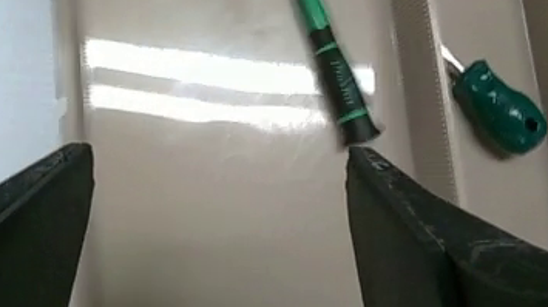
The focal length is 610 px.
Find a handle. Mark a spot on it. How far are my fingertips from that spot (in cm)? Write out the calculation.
Where the fingertips would meet: at (216, 159), depth ≈ 14.9 cm
Handle: at (513, 124), depth ≈ 35.1 cm
Forward = object depth - fingertip depth = 35.1 - 14.9 = 20.2 cm
Right of the fingertips ≈ 16.5 cm
Down from the fingertips ≈ 0.3 cm
Straight-line distance = √(forward² + right² + down²) = √(20.2² + 16.5² + 0.3²) = 26.1 cm
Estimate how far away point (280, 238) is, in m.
0.287
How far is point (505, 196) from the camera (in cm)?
37.0
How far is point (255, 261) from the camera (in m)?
0.284
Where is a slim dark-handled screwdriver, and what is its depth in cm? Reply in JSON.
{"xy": [345, 99], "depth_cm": 29.5}
